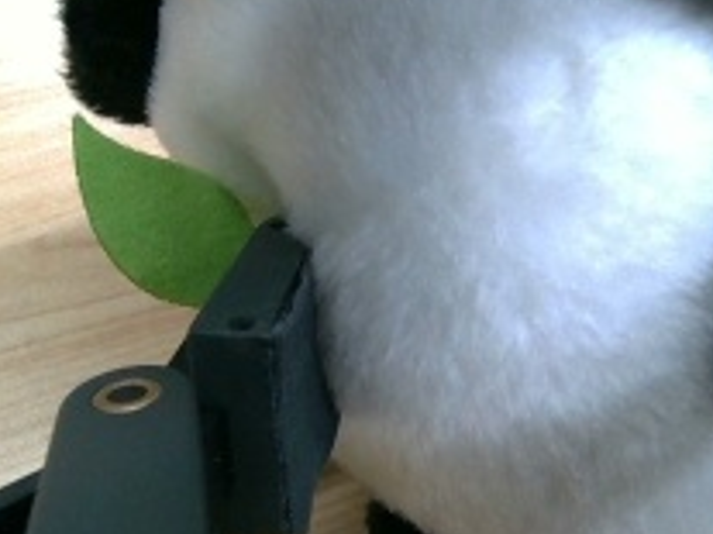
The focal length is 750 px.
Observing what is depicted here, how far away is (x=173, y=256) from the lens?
4.83 inches

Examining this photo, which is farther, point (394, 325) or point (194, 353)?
point (394, 325)

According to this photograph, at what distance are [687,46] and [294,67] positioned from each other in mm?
49

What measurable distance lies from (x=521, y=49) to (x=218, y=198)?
0.190 ft

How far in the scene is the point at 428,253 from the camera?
94mm

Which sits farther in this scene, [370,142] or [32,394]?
[32,394]

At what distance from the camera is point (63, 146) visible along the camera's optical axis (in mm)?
179

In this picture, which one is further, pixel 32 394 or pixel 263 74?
pixel 32 394

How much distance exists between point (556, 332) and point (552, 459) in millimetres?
18

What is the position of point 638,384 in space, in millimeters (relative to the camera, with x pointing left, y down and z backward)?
(-37, 15, -93)

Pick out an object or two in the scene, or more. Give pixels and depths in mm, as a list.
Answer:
- green leaf (156, 211): 118 mm

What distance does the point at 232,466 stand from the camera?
0.256ft

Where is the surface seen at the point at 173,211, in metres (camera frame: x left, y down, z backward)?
(0.027, -0.008, -0.118)

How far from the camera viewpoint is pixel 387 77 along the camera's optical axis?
92mm

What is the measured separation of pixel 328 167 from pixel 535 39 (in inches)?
1.22

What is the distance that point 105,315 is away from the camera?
0.16 meters

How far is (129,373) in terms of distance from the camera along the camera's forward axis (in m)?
0.08

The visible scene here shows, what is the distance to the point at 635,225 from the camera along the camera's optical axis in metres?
0.09
